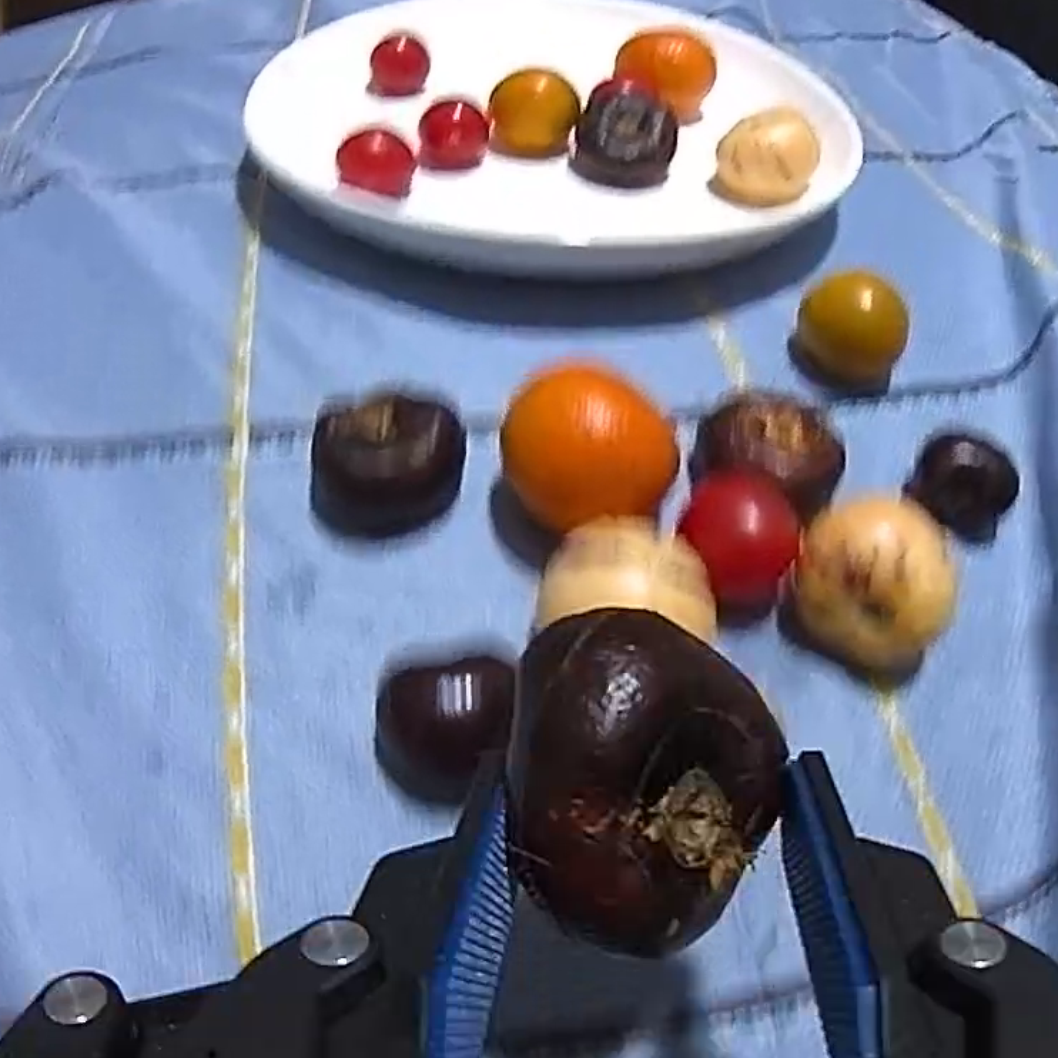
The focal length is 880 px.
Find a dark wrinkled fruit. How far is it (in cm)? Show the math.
Pixel: (643, 766)
Opposite edges: (619, 949), (666, 621)
Size in the image = √((666 - 619)² + (949 - 621)²) = 331 px
True size ≈ 4.3 cm
Distance = focal length × true size / size in the image = 880 × 4.3 / 331 = 11.4 cm
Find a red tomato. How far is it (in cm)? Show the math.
Pixel: (737, 521)
Opposite edges: (708, 476), (778, 591)
Size in the image = √((778 - 708)² + (591 - 476)²) = 135 px
True size ≈ 3.2 cm
Distance = focal length × true size / size in the image = 880 × 3.2 / 135 = 20.9 cm
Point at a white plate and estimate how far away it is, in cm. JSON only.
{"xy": [532, 26], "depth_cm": 39.2}
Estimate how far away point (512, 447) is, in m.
0.205
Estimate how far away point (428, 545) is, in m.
0.221
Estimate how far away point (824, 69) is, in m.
0.466
